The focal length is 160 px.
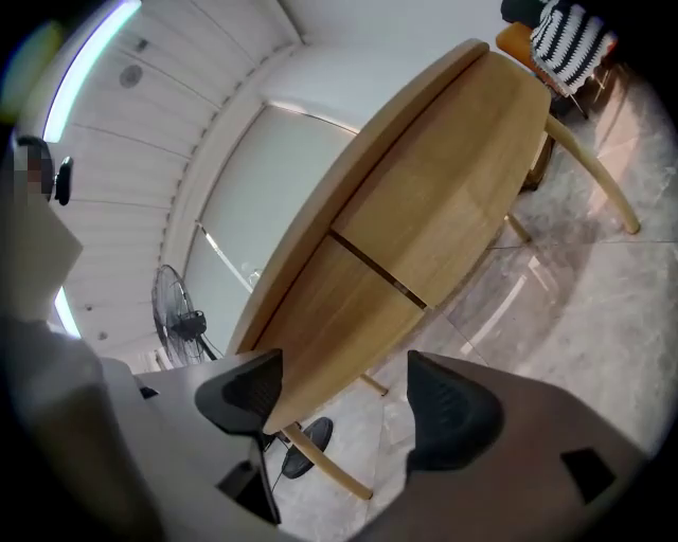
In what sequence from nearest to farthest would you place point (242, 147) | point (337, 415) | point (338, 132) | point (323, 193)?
point (323, 193) < point (337, 415) < point (338, 132) < point (242, 147)

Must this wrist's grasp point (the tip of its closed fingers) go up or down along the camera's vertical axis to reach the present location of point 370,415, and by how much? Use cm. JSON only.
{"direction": "down", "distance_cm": 59.2}

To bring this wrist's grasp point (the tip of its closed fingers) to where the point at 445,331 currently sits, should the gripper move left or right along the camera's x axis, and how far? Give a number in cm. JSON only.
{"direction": "right", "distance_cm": 49.1}

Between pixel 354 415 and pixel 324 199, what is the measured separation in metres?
0.948

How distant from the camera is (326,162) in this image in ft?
4.213

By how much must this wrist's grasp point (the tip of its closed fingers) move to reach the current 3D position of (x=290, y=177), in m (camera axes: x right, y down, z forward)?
(-0.480, -0.954, 1.282)

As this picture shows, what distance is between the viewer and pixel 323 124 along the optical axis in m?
1.260

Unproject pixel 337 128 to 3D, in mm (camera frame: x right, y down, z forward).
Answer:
(-35, -1347, 1230)

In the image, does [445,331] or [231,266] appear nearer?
[445,331]

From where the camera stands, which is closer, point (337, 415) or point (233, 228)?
point (337, 415)

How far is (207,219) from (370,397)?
2.654 meters

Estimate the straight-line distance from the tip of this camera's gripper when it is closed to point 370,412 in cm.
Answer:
77.0

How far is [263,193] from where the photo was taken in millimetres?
1486

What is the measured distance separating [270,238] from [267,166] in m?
0.805

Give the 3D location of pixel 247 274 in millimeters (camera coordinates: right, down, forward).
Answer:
(-1032, 51, 1618)

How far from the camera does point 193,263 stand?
6.403 ft

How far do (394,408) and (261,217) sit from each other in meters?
1.814

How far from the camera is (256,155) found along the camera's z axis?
1488mm

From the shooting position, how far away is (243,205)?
5.159 ft

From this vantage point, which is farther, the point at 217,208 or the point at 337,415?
the point at 217,208

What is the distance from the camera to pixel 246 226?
157.4cm

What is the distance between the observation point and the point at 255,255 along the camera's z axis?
1.564 m

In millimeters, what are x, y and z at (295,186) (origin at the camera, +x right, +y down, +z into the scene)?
(-435, -788, 1383)

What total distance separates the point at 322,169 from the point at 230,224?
1254 mm

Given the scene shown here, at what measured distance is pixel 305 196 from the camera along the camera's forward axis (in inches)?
53.57

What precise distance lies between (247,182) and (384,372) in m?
2.175

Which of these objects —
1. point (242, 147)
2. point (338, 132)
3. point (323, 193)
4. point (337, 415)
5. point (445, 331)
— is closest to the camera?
point (323, 193)
